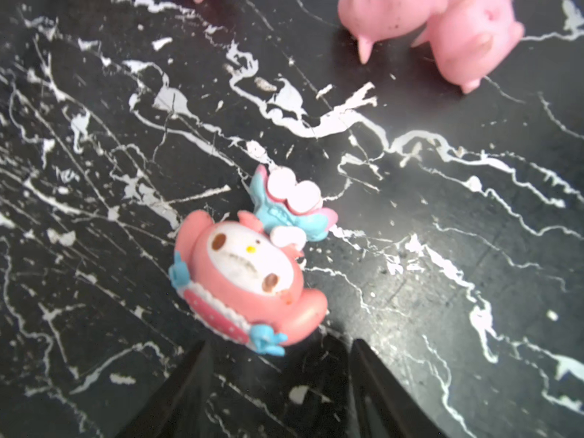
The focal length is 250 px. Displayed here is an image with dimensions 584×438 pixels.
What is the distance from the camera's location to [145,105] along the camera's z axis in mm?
124

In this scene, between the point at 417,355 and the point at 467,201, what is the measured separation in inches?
2.73

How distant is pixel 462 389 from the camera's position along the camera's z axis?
0.10 m

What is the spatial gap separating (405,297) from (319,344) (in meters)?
0.04

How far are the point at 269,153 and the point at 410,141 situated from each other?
70 millimetres

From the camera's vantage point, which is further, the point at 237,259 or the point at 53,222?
the point at 53,222

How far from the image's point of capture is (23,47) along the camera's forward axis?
0.13 metres

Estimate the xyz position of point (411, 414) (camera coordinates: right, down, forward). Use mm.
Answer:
(30, 46, 64)

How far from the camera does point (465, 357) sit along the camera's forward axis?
106 millimetres

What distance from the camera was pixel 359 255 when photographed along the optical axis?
0.11 m

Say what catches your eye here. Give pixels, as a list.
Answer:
- doll figurine (242,280)

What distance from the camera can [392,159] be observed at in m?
0.12

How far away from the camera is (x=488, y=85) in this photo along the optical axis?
0.427 feet

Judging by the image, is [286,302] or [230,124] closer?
[286,302]

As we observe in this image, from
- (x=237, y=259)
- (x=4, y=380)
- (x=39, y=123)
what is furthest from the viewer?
(x=39, y=123)

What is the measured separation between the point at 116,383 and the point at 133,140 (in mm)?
104

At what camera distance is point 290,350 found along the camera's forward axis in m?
0.10

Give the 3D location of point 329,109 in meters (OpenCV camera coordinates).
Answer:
(0.019, -0.053, 0.126)
